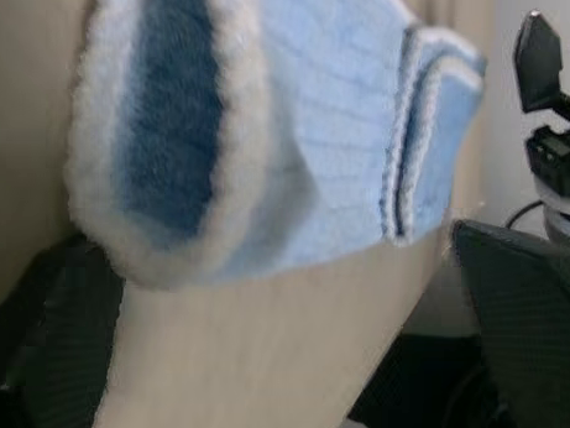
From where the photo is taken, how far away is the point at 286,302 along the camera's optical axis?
169 millimetres

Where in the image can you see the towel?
[318, 113]

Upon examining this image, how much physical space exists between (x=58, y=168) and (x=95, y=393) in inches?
1.46

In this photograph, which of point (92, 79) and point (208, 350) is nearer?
point (92, 79)

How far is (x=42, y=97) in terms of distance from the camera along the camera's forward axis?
0.07 metres

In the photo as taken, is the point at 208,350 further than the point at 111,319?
Yes

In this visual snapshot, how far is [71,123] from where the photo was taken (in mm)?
78

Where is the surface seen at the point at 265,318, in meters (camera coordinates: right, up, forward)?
(-0.007, -0.033, 0.157)

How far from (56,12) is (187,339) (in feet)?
0.26

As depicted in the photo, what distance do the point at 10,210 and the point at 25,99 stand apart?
1.7 centimetres

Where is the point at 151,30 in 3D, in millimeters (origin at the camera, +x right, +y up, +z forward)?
(-24, 33, 83)

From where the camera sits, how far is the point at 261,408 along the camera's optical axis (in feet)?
0.54

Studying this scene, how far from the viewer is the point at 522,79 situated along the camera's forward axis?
12.12 inches

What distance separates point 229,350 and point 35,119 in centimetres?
8.9

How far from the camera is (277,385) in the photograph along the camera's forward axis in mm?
173

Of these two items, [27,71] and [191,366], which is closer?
[27,71]

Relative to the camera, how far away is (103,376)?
8.0cm

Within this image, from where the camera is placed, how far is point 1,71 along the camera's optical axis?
0.07 m
